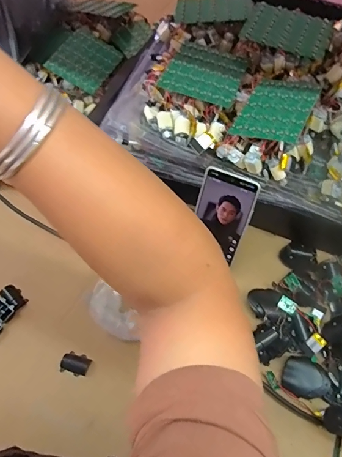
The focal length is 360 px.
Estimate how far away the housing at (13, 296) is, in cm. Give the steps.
Edges: (4, 286), (23, 306)
Physical size ≈ 4.1 cm
Size in the image = √((23 − 4)² + (306 − 286)²) = 28 px
Distance from the camera = focal length × physical size ÷ size in the image = 360 × 4.1 ÷ 28 = 52.7 cm
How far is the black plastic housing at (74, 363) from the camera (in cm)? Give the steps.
Edges: (61, 358), (89, 368)
Physical size ≈ 4.0 cm
Size in the image = √((89 − 61)² + (368 − 358)²) = 30 px
Distance from the camera = focal length × physical size ÷ size in the image = 360 × 4.0 ÷ 30 = 48.0 cm
